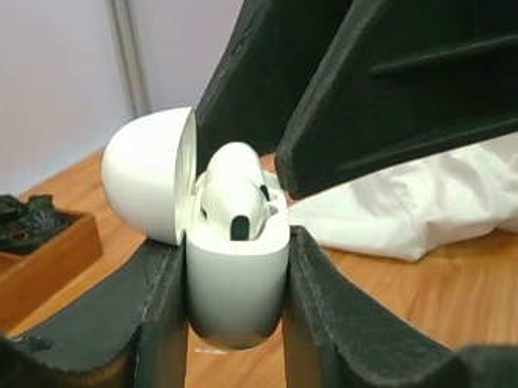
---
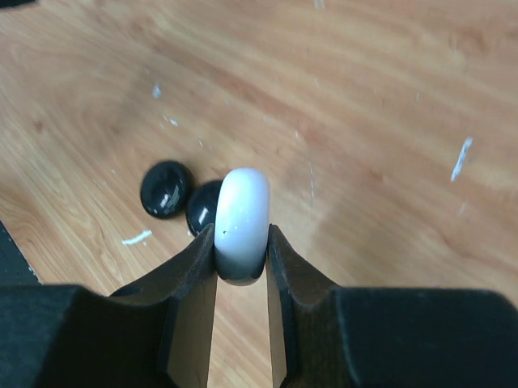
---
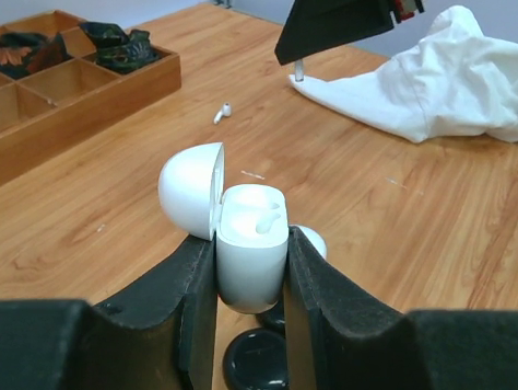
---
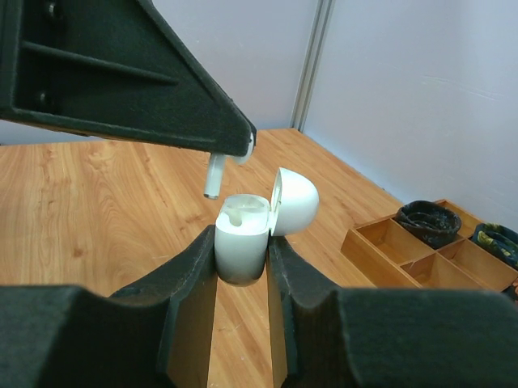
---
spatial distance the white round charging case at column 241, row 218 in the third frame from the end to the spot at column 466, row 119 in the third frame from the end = 6.2 inches.
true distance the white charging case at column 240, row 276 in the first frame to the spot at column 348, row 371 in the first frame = 2.0 inches.
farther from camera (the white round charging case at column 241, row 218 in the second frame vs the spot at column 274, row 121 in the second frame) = The spot at column 274, row 121 in the second frame.
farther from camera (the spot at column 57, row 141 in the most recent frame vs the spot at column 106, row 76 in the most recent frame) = The spot at column 57, row 141 in the most recent frame.
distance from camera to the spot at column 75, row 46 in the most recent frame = 4.4 inches.
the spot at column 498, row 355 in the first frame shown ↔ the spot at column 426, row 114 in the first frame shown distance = 5.2 inches.
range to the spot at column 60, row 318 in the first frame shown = 3.4 inches.
